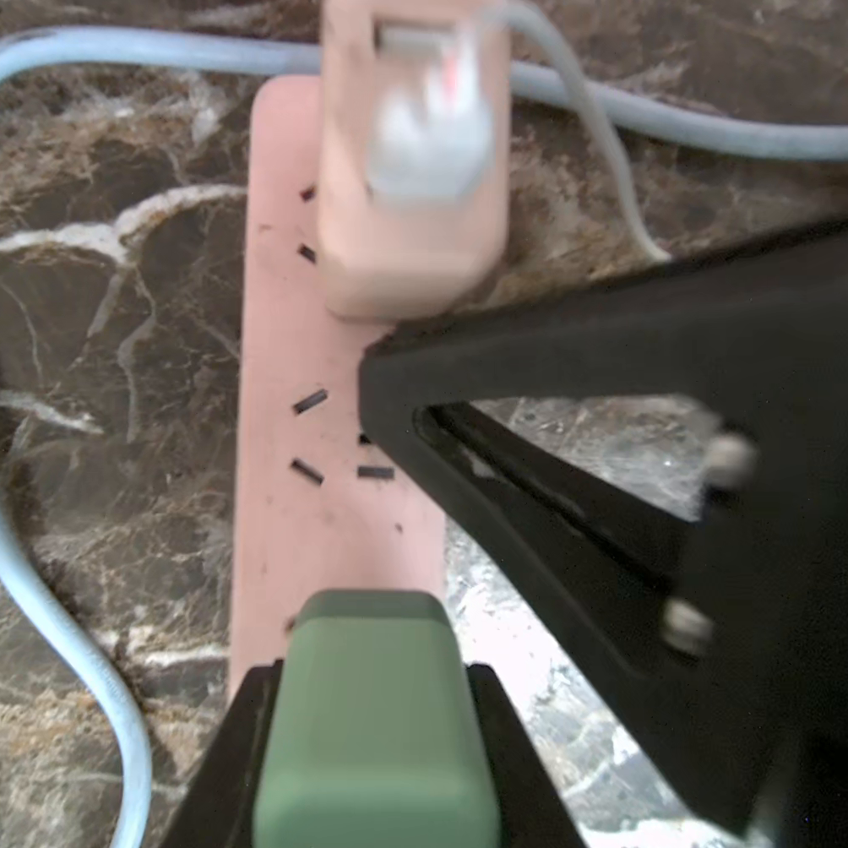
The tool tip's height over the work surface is 6.0 centimeters.
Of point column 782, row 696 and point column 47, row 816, point column 47, row 816 is lower.
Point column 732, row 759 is 8.8 centimeters above the work surface.
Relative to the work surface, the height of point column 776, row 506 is 9.6 centimeters.
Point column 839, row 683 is 9.7 centimeters above the work surface.
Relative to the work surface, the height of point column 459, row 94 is 7.5 centimeters.
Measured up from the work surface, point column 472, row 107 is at 7.5 centimeters.
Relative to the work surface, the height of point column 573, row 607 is 7.1 centimeters.
